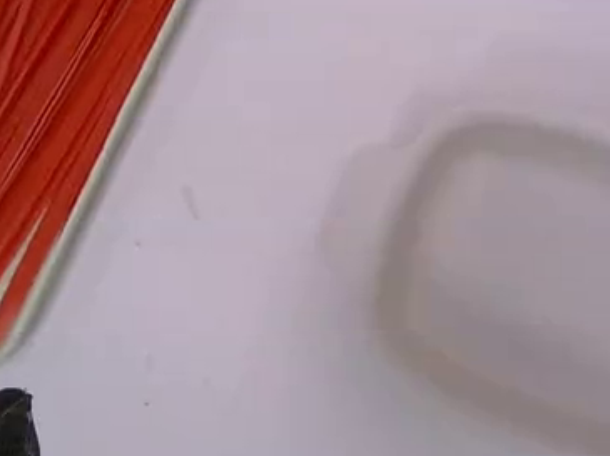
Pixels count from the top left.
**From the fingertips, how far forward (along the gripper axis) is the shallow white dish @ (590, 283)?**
0.197 m

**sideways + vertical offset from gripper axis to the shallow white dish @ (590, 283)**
right: 0.117 m / down: 0.112 m

